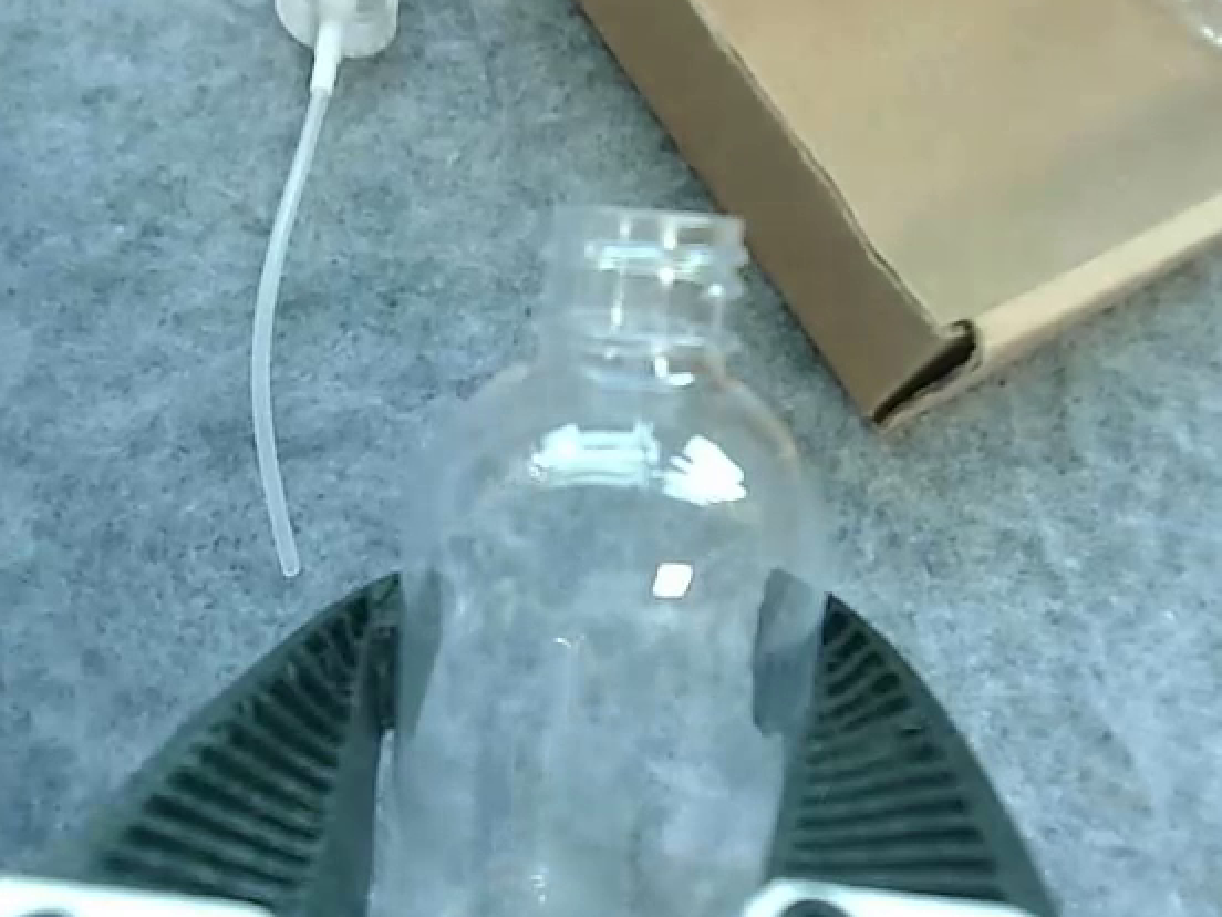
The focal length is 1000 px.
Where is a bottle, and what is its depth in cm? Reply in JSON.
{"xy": [609, 641], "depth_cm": 10.4}
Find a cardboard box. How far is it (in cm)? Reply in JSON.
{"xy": [959, 125], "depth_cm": 19.9}
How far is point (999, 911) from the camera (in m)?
0.08
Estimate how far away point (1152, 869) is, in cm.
15.5
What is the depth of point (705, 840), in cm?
10.3
